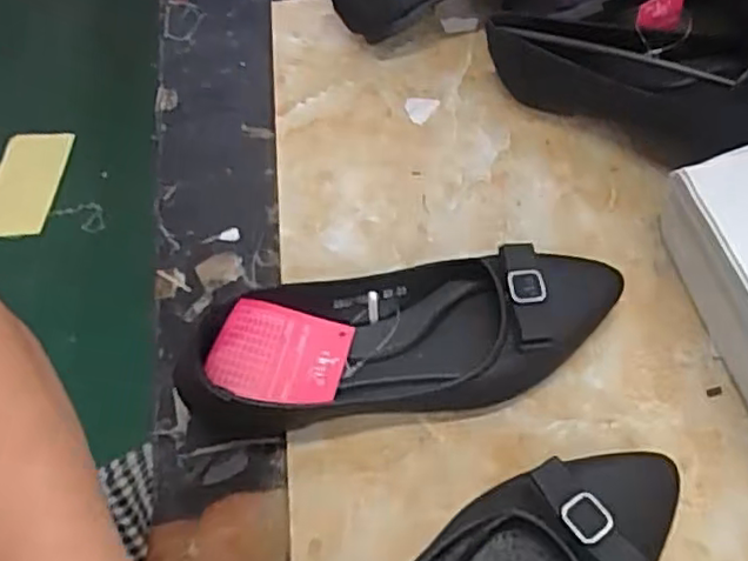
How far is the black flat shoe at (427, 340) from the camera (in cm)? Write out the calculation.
Opposite edges: (173, 374), (622, 295)
Physical size across the line of sight ≈ 26.1 cm
Size in pixels = √((622 − 173)² + (374 − 295)²) = 456 px
Focal length ≈ 720 px
Depth = focal length × physical size / size in pixels = 720 × 26.1 / 456 = 41.2 cm
